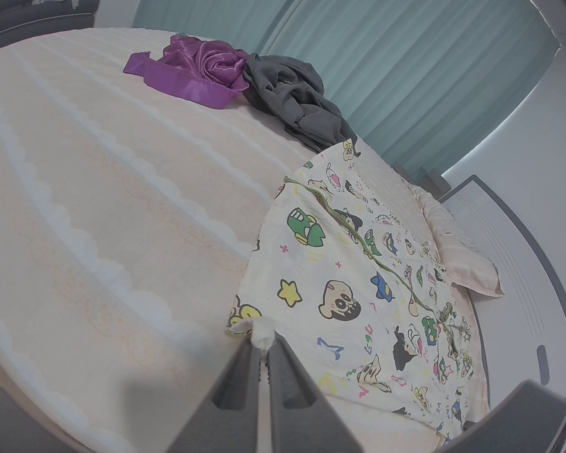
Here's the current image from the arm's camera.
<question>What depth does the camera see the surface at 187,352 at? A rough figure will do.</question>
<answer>3 inches.</answer>
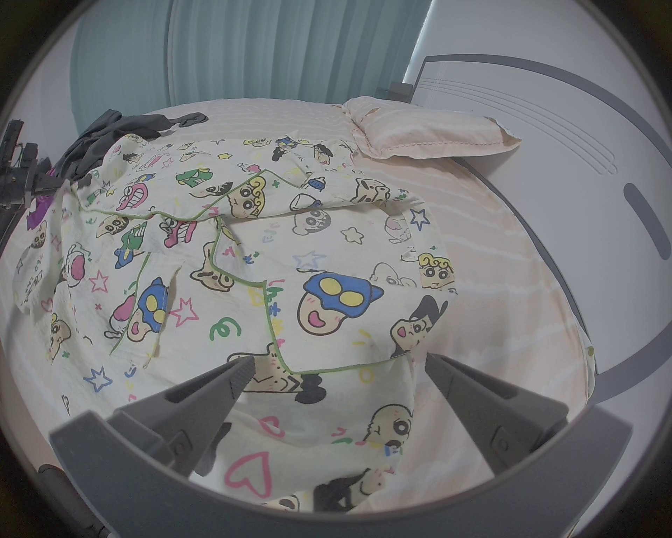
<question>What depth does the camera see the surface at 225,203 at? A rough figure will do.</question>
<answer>6 inches.</answer>
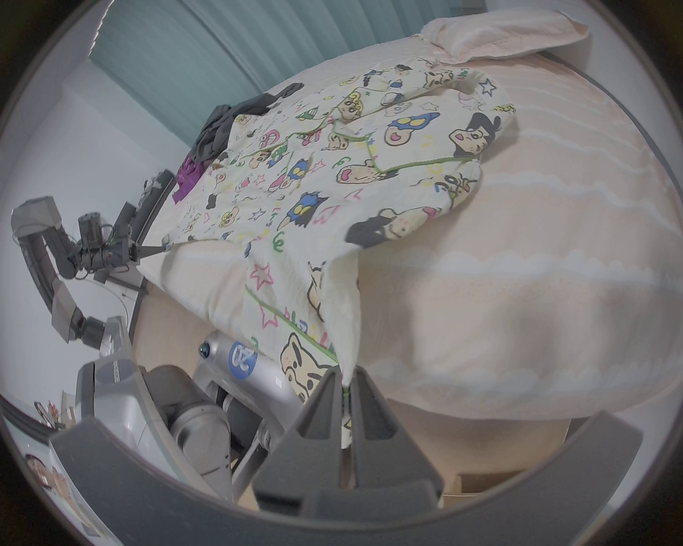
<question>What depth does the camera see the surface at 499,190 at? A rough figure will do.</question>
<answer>4 inches.</answer>
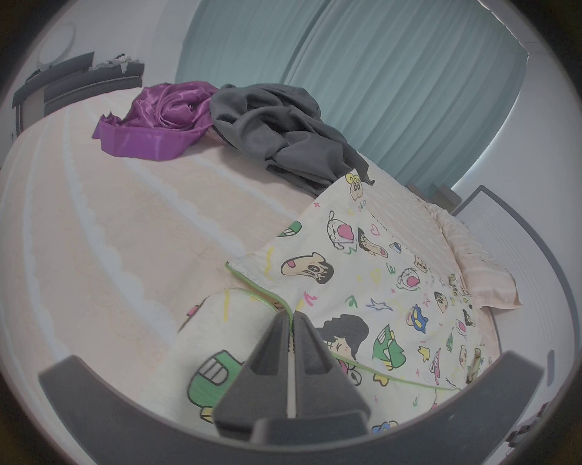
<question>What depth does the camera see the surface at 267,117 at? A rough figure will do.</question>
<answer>7 inches.</answer>
